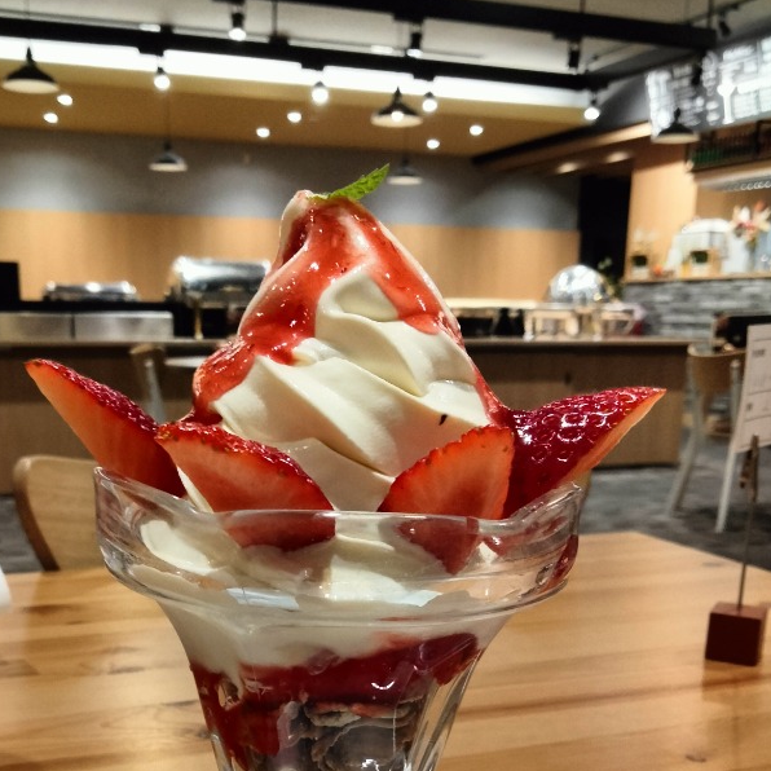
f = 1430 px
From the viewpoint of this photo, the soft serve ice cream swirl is 36.4 cm away.
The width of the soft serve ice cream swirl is 6.9 cm.
